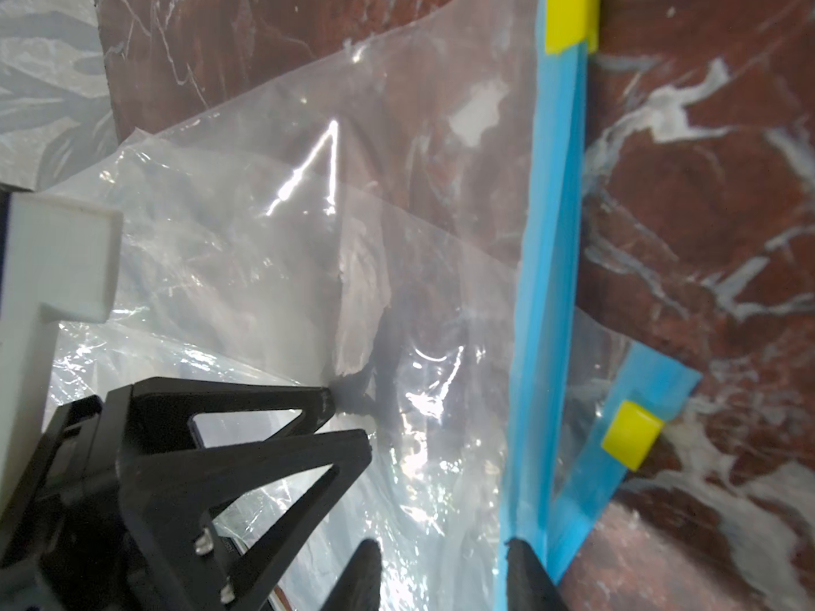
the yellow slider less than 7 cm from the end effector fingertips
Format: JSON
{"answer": true}
